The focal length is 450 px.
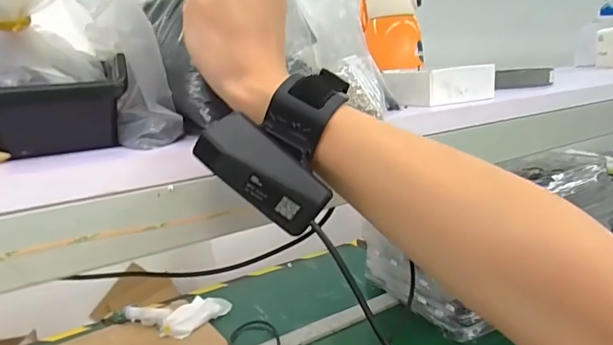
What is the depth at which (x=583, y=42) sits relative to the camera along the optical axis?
3.435 ft

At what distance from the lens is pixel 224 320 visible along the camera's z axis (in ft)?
3.20

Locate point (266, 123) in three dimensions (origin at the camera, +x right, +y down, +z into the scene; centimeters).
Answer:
(-2.2, -2.8, 25.2)

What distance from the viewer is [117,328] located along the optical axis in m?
0.92

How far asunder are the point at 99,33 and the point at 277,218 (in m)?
0.16

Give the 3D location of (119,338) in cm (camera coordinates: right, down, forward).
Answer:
(-36.7, 32.6, 87.8)

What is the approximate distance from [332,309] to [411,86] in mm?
683

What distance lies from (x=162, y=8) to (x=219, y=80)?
0.291ft

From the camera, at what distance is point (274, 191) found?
227mm

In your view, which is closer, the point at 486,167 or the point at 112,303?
the point at 486,167

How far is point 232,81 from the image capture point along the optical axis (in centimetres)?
26.2

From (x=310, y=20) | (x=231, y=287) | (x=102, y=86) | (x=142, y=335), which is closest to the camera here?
(x=102, y=86)

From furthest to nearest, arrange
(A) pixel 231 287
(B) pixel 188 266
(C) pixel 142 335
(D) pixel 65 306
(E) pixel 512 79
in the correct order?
(B) pixel 188 266, (D) pixel 65 306, (A) pixel 231 287, (C) pixel 142 335, (E) pixel 512 79

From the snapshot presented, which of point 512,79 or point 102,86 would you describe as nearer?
point 102,86

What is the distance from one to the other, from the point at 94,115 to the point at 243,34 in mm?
103

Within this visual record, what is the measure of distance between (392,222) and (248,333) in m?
0.73

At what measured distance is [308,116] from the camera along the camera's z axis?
0.25 metres

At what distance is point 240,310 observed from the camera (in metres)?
1.01

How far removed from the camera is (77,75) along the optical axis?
0.983 ft

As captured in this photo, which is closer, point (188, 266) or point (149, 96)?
point (149, 96)

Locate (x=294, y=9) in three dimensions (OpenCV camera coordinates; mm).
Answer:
(-10, -127, 350)

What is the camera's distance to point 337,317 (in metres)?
0.91

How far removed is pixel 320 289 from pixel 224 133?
2.956 ft
